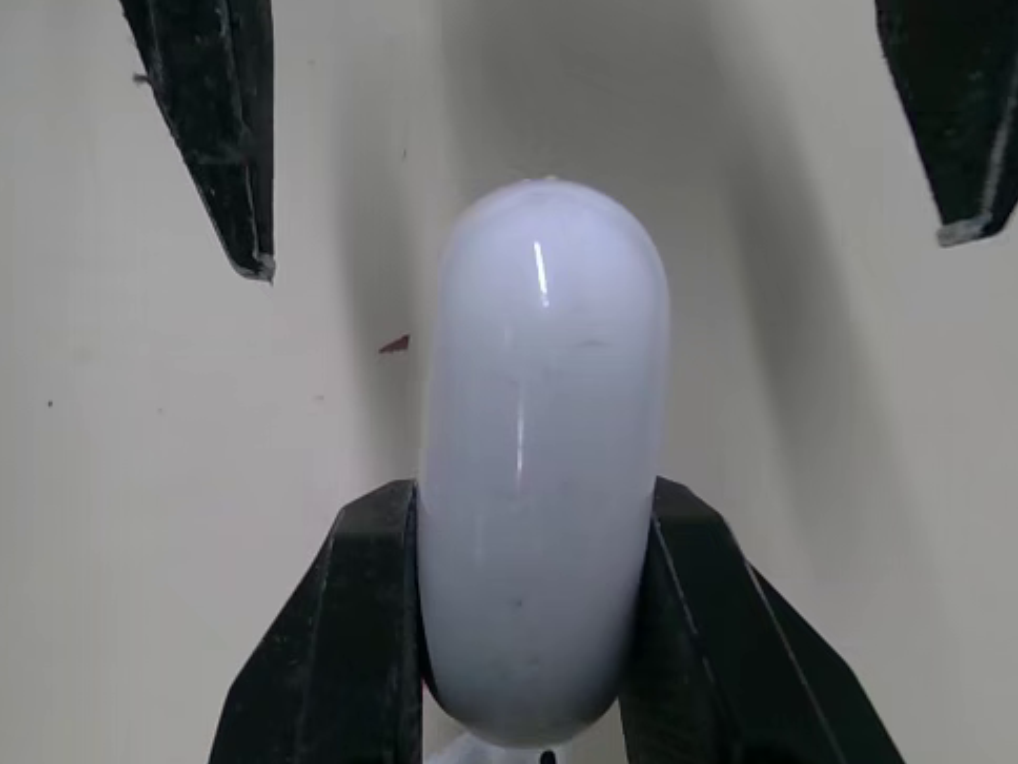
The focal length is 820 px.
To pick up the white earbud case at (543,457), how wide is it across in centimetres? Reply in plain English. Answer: Looks like 2.0cm.
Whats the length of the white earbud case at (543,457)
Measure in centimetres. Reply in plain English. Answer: Around 5.1cm, longest side.
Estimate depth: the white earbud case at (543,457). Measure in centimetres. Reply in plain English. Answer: The camera is 6.7cm from the white earbud case at (543,457).
